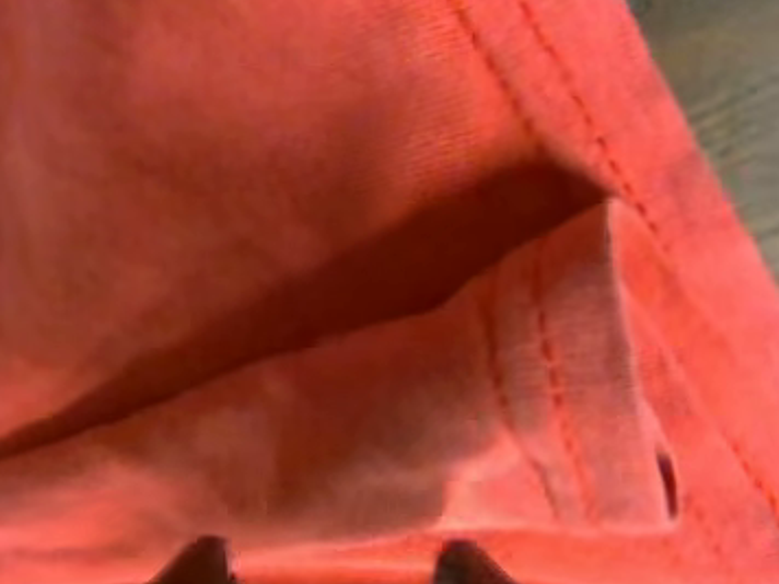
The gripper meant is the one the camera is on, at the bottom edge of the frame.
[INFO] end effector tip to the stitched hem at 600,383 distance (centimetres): 4.3
